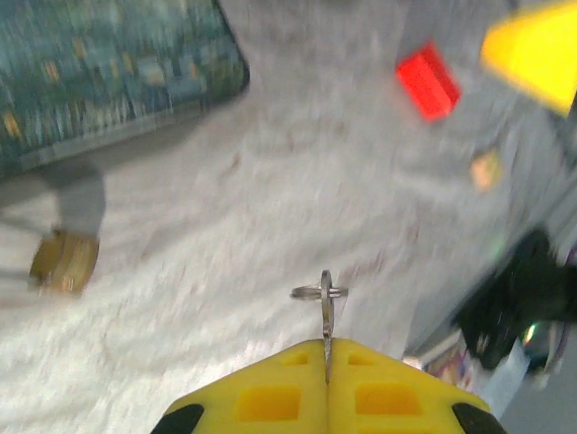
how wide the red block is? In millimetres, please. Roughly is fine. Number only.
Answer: 39
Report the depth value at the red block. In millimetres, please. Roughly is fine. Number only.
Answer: 356
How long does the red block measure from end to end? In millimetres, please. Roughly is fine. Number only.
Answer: 62
